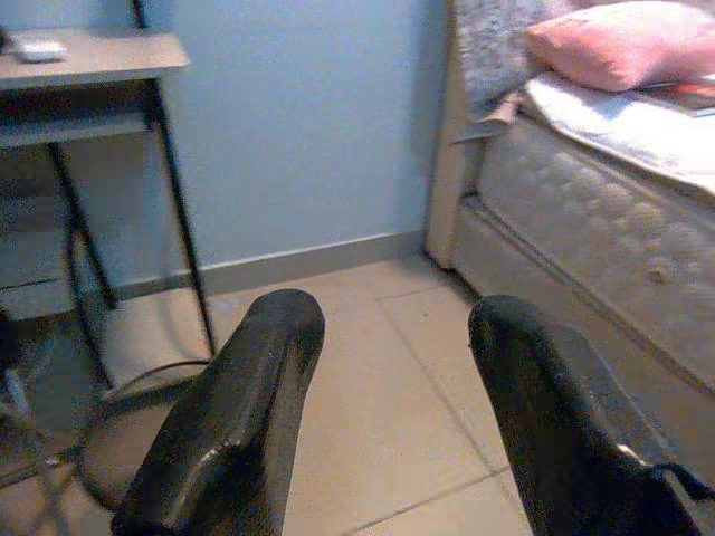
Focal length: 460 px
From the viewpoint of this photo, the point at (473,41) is 951 mm away.
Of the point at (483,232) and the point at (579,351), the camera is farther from the point at (483,232).
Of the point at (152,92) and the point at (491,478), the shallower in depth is the point at (152,92).
